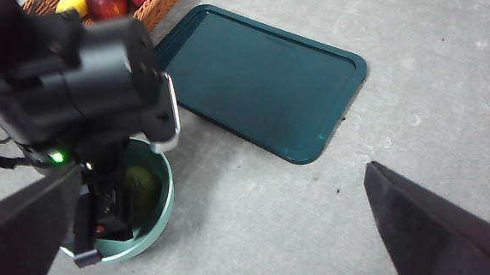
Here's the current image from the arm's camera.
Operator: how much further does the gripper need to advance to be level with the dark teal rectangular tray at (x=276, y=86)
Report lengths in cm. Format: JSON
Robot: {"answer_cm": 33.1}
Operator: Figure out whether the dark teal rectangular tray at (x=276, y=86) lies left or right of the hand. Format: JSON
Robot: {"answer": "right"}
